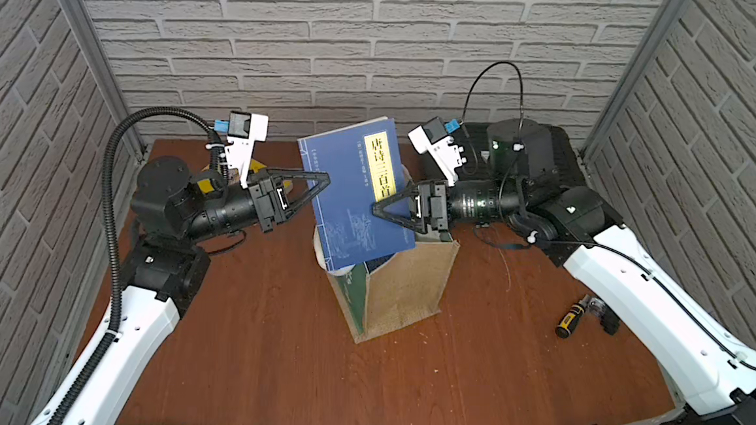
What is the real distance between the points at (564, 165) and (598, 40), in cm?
28.0
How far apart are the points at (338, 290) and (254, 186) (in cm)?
47.2
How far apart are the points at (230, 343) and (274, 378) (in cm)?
11.0
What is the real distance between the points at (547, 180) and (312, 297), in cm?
56.2
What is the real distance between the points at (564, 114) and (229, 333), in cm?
94.3
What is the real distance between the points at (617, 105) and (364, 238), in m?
0.830
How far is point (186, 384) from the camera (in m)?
0.860
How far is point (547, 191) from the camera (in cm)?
55.1
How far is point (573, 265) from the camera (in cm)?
50.4
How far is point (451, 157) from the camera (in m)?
0.620
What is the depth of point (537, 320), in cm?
94.6
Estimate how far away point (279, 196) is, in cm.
58.0
